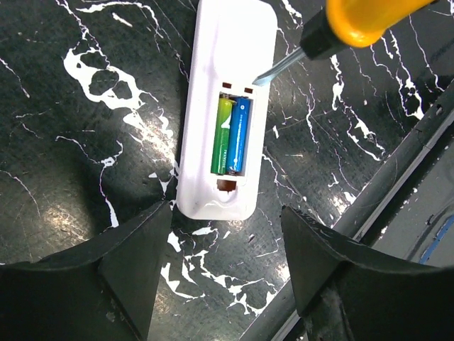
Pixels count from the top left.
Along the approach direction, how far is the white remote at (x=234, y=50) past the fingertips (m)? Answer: Roughly 0.071 metres.
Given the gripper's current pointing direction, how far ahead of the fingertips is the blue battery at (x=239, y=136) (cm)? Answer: Roughly 3.8 centimetres.
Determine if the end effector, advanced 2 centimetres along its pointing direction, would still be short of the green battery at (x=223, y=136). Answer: Yes.
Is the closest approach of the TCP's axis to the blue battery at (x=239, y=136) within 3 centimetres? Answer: Yes.
